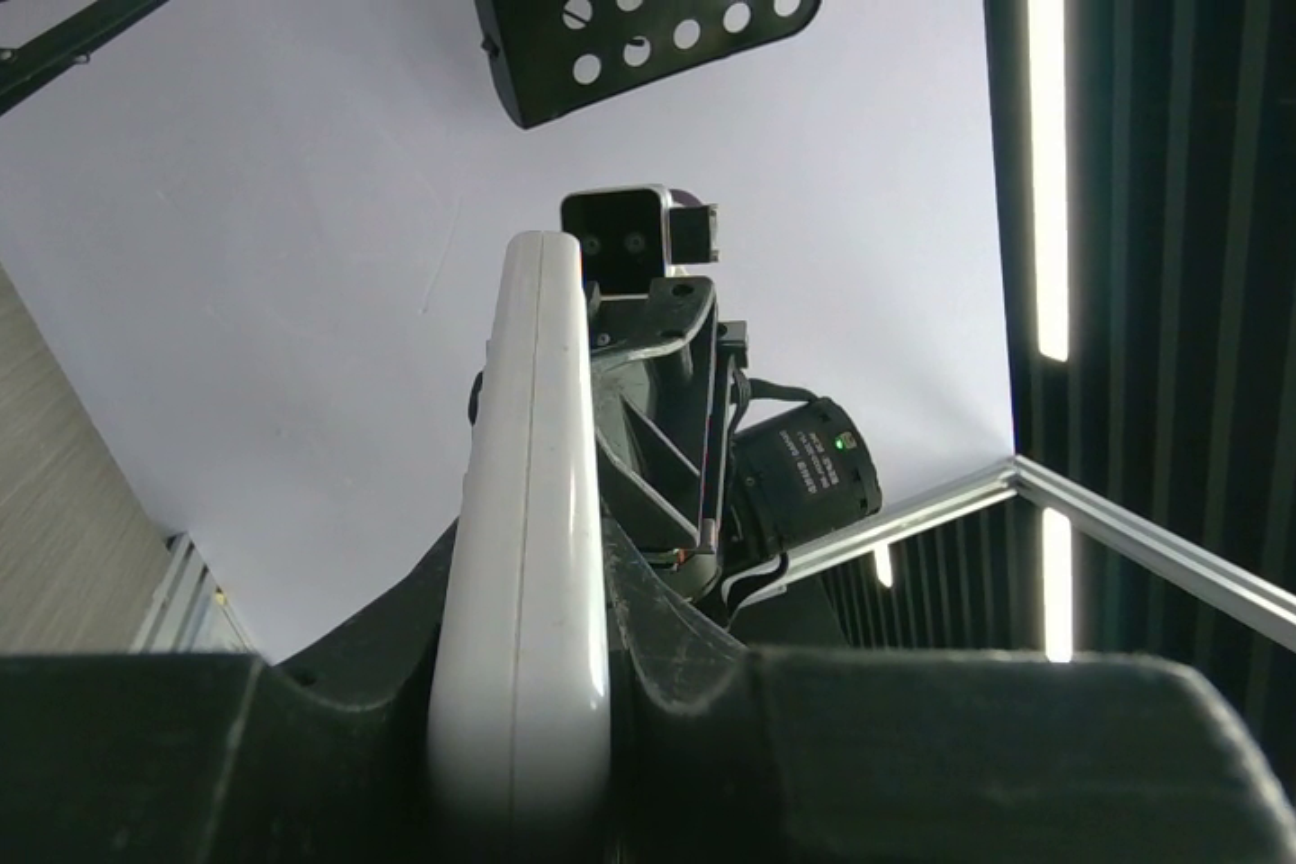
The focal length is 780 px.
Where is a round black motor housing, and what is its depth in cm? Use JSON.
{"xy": [805, 490], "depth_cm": 31.8}
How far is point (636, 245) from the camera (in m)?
0.316
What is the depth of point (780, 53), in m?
0.725
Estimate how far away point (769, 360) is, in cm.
84.4
